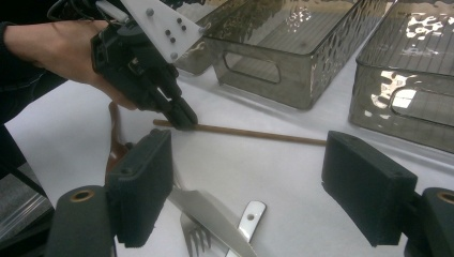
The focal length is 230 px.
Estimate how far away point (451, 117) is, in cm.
22.2
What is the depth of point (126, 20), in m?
0.207
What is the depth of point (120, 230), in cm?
7.0
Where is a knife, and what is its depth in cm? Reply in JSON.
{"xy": [190, 200], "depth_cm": 22.2}
